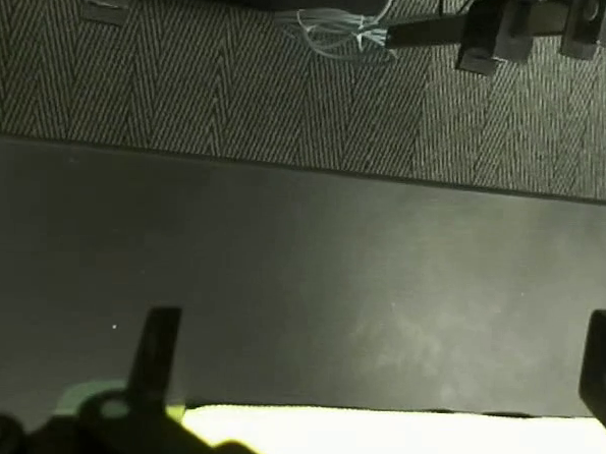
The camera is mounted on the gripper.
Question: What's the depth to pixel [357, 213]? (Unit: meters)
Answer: 0.396 meters

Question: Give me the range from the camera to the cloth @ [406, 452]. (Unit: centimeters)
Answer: 43.7 centimeters

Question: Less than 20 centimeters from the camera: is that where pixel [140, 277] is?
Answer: no

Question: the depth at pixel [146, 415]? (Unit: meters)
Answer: 0.111 meters

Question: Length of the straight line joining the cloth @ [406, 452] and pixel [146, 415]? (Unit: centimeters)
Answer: 35.1 centimeters

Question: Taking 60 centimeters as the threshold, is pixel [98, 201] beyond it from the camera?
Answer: no

